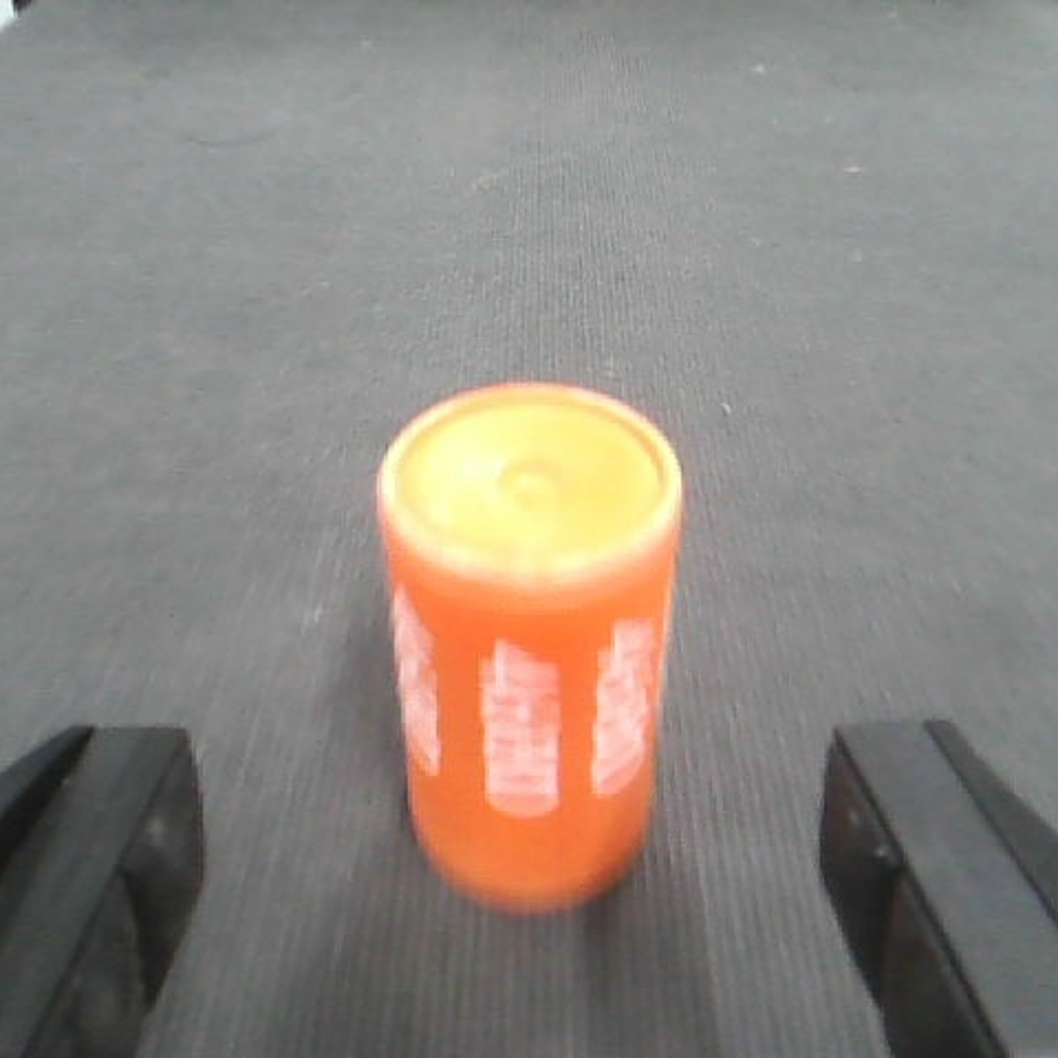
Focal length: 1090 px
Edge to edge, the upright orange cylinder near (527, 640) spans 4.1 cm.
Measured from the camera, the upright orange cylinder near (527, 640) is 14.7 cm away.
